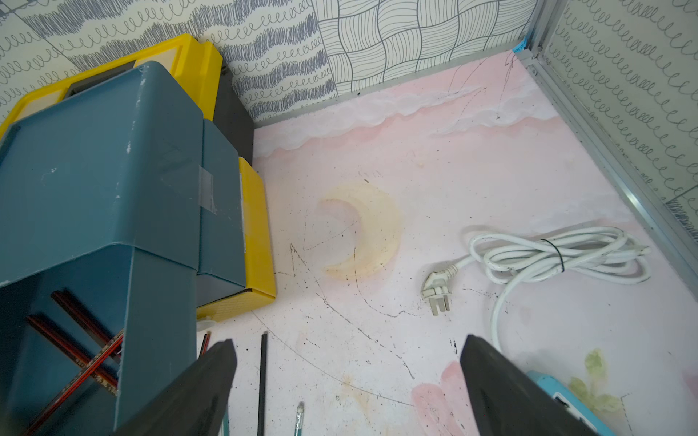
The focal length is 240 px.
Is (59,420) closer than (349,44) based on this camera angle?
Yes

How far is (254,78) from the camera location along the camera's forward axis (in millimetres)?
475

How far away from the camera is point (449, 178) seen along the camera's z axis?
0.375 meters

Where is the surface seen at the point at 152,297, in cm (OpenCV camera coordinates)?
(-13.3, 5.4, 16.7)

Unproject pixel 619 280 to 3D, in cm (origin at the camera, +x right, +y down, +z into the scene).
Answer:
(30.1, 6.9, 26.7)

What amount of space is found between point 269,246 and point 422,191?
0.249 metres

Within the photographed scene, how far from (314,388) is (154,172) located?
27.7cm

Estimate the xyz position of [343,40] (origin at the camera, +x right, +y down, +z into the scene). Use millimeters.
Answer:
(-5, -291, 441)

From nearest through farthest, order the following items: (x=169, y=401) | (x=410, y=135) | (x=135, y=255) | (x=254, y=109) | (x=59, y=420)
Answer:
(x=169, y=401)
(x=135, y=255)
(x=59, y=420)
(x=410, y=135)
(x=254, y=109)

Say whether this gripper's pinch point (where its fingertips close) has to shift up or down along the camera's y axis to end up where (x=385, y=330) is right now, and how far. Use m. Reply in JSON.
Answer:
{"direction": "down", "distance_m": 0.086}

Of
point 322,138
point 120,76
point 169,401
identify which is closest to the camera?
point 169,401

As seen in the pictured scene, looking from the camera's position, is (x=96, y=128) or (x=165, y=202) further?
(x=96, y=128)

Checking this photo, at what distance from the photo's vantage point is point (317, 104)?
53.3cm

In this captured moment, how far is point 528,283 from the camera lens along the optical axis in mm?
292

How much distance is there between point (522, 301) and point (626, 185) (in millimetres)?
233

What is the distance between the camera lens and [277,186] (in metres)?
0.446

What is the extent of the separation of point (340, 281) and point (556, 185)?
12.64 inches

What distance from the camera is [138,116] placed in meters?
0.217

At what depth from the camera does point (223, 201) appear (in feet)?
0.949

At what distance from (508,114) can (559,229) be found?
19.1 cm

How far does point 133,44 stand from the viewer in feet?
1.320

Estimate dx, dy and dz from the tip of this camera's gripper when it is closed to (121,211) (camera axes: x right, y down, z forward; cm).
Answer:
(-15.7, -5.2, 7.5)

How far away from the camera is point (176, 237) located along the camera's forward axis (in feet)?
0.667

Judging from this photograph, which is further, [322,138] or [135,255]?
[322,138]

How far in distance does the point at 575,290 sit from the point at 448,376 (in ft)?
0.565

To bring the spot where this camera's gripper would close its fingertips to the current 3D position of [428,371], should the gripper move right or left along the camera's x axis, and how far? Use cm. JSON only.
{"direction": "right", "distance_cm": 9.4}

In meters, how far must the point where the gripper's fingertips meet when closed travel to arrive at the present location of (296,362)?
0.263
